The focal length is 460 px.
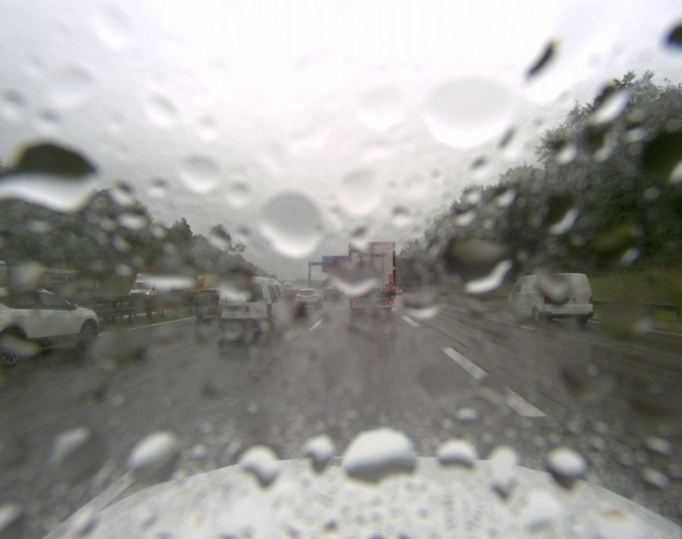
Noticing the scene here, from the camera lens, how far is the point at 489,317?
20672mm

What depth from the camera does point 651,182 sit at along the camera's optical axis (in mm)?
30975

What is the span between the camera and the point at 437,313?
24369mm

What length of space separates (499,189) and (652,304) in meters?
43.9

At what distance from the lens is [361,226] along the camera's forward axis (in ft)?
82.1

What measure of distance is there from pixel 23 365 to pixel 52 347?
1.22 m

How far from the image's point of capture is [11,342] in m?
9.54

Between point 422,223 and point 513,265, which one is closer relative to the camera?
point 422,223

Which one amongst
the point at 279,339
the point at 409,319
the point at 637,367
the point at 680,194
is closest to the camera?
the point at 637,367

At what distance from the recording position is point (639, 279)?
2731 centimetres

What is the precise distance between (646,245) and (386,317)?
24818mm

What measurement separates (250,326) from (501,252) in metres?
54.9

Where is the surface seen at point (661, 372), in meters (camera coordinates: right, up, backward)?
(5.49, -1.73, -7.44)

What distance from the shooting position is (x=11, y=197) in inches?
2850

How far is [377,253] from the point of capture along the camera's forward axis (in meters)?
25.1

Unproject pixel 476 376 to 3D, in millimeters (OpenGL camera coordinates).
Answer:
(2263, -1751, -7346)

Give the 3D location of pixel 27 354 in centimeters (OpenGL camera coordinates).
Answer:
(-669, -182, -1007)

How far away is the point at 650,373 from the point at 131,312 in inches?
767

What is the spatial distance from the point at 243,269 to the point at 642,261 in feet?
118

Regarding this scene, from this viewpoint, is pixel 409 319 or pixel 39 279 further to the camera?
pixel 39 279

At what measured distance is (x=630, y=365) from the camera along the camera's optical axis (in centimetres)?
797

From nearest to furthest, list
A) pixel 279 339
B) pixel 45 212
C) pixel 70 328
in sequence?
1. pixel 70 328
2. pixel 279 339
3. pixel 45 212
